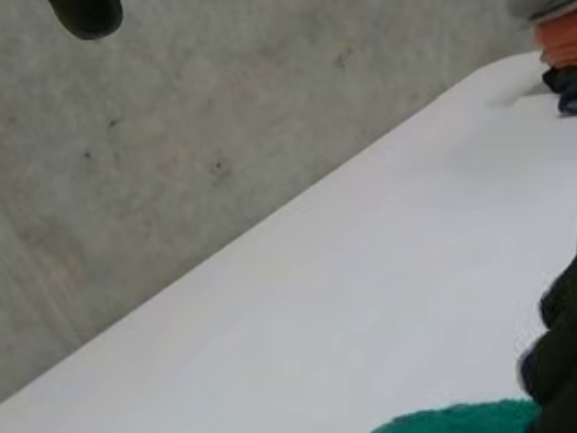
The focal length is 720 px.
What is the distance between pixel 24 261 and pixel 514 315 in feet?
1.504

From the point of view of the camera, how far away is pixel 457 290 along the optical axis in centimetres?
45.4

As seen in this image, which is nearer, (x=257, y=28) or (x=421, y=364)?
(x=421, y=364)

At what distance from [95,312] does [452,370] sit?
0.426 m

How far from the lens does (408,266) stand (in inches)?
20.33

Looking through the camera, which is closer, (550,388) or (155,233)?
(550,388)

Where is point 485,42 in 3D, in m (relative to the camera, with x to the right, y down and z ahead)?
(0.275, -0.244, 0.968)

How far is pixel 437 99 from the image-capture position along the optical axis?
0.911 meters

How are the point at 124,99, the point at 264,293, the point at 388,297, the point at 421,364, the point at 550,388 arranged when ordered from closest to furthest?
the point at 550,388 < the point at 421,364 < the point at 388,297 < the point at 264,293 < the point at 124,99

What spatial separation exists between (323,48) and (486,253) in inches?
16.83

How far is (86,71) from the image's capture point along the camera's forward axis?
694mm

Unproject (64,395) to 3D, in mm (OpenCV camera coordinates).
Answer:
(-181, 146, 611)

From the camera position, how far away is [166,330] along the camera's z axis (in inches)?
24.81

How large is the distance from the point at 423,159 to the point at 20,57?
0.390 meters

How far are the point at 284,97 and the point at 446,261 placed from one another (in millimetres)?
370

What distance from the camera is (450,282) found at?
465mm

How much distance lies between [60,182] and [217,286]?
0.175 m

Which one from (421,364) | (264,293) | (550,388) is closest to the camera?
(550,388)

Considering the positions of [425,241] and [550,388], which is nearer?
[550,388]

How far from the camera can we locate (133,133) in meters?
0.721

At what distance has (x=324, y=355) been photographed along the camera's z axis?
46.2cm

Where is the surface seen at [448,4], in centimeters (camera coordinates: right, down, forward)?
(21.4, -28.5, 93.0)

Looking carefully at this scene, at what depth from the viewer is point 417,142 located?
785 mm
